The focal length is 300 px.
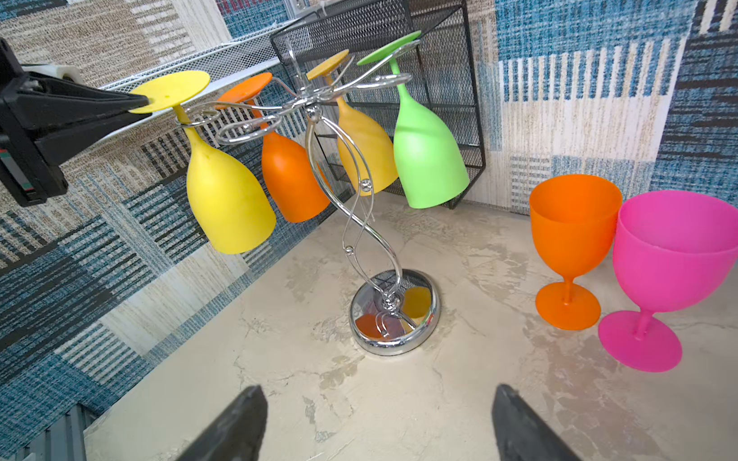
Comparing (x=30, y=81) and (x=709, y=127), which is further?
(x=709, y=127)

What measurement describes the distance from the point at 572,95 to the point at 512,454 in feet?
1.63

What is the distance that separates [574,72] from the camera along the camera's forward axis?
41.6 centimetres

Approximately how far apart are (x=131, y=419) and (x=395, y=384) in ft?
1.45

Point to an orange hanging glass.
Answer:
(291, 177)

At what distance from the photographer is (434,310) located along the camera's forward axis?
0.45 m

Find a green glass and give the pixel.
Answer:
(427, 154)

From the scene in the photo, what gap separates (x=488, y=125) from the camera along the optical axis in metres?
0.55

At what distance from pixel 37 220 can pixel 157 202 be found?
157mm

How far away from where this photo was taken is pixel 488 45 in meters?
0.47

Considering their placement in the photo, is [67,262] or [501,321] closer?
[501,321]

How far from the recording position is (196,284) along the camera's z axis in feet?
2.18

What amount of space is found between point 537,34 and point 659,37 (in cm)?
13.5

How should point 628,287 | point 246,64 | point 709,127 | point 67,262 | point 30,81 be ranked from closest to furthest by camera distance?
point 30,81 < point 628,287 < point 709,127 < point 67,262 < point 246,64

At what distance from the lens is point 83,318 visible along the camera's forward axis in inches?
21.52

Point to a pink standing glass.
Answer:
[679,256]

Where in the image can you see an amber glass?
(366, 149)

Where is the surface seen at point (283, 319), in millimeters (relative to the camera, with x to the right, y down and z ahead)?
(-156, 152, 561)

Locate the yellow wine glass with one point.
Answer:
[225,201]

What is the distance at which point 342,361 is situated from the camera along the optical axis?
453mm

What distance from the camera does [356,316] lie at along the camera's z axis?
0.48m

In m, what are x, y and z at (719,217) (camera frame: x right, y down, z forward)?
(0.304, -0.010, 0.254)

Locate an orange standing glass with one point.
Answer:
[574, 228]
